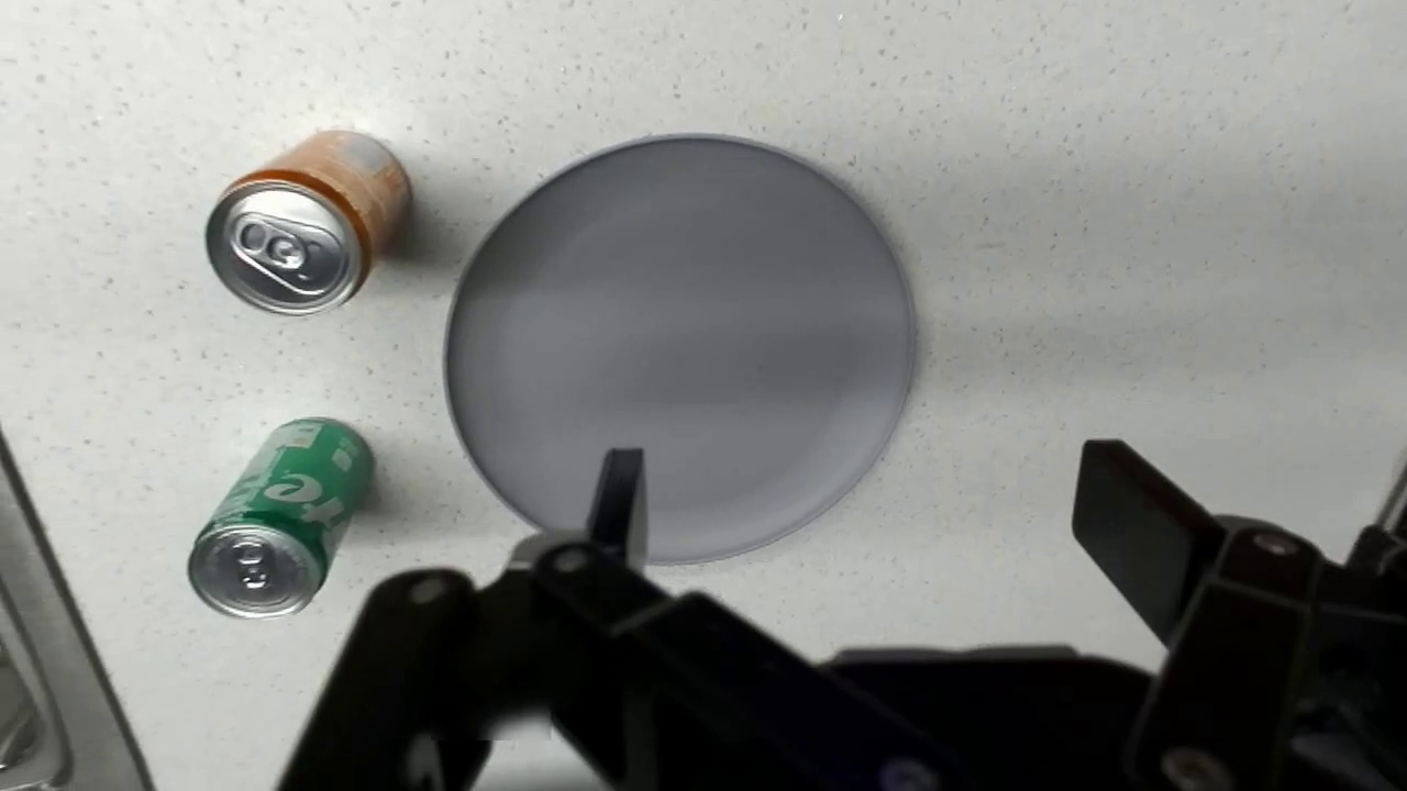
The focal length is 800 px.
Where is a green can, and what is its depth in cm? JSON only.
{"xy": [276, 528], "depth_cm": 35.4}
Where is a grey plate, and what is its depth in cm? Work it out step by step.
Position in the image: (682, 314)
Edge pixels: (460, 280), (899, 412)
Apparent size = sqrt((899 - 460)^2 + (412 - 280)^2) = 458 px
True size ≈ 26.6 cm
Depth = focal length * true size / apparent size = 800 * 26.6 / 458 = 46.5 cm
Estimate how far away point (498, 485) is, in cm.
46.4
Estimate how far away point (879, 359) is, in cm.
47.9
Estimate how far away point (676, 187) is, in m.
0.413
